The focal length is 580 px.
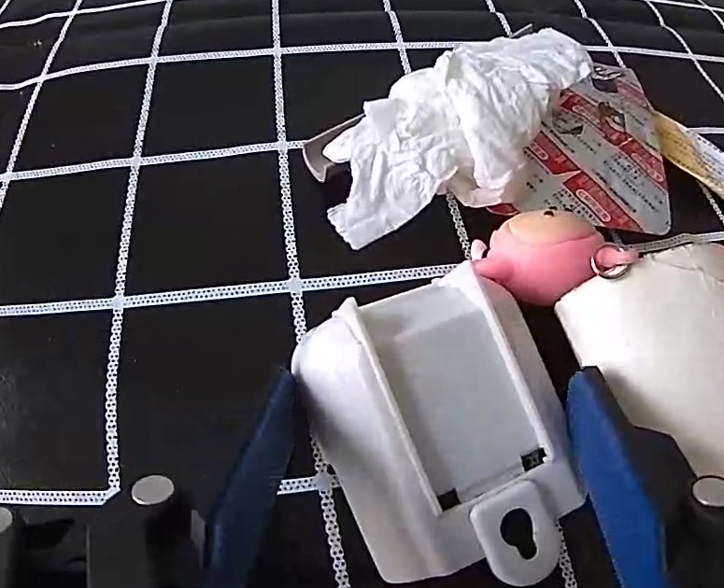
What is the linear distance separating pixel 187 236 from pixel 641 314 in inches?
4.63

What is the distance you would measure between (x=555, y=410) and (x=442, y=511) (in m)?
0.031

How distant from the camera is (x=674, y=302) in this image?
11.3 centimetres

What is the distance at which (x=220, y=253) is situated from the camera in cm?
15.2

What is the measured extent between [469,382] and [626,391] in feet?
0.113

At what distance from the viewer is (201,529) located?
7.7 centimetres

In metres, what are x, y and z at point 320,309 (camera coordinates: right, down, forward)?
(-0.010, 0.004, 0.144)

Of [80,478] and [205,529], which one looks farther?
[80,478]

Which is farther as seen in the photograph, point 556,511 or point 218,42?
point 218,42

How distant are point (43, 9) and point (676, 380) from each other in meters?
0.288

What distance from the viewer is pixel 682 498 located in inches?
2.79

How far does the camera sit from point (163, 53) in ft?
0.649

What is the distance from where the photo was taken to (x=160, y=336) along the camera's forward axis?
0.450ft

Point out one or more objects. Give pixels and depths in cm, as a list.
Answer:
- white plastic holder (447, 430): 10.7 cm
- bed (45, 197): 15.9 cm

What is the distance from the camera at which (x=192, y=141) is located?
174 millimetres

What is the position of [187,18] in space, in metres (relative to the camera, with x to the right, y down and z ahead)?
(-0.076, -0.112, 0.212)

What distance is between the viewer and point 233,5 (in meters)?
0.218

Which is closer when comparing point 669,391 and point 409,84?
point 669,391
